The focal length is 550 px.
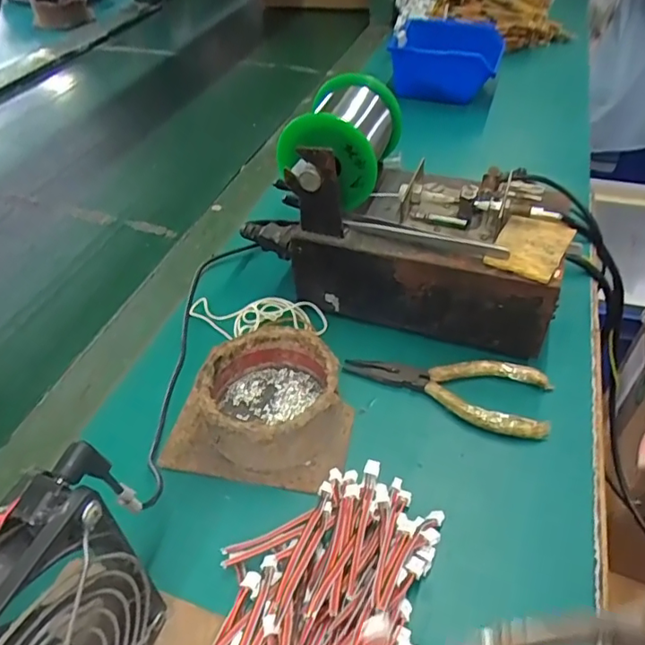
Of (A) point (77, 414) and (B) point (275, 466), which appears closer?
(B) point (275, 466)

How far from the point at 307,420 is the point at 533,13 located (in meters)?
0.848

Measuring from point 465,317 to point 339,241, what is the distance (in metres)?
0.099

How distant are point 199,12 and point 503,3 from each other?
2.251 ft

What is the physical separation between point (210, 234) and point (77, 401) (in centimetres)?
20.1

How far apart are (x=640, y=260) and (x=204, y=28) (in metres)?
1.055

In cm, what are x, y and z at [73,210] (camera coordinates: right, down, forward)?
(-24.6, -11.1, 54.3)

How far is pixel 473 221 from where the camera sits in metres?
0.379

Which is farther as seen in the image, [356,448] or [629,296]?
[629,296]

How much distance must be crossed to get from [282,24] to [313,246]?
0.818m

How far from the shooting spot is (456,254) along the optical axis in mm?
360

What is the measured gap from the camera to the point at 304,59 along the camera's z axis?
1.038m

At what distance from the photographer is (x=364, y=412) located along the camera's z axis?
13.93 inches

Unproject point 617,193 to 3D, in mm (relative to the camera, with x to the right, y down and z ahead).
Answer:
(641, -281, 1192)

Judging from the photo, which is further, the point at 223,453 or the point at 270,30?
the point at 270,30

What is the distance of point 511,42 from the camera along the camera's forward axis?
37.37 inches

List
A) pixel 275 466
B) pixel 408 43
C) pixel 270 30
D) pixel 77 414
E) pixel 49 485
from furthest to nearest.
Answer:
pixel 270 30
pixel 408 43
pixel 77 414
pixel 275 466
pixel 49 485

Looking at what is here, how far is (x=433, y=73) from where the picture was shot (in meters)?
0.729

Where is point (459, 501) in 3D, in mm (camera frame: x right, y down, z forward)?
(77, 101, 310)

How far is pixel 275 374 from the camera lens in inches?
14.75

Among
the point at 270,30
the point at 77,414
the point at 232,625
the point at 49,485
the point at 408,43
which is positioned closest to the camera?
the point at 49,485

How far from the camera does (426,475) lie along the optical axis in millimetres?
320

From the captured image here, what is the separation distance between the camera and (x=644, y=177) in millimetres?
1457
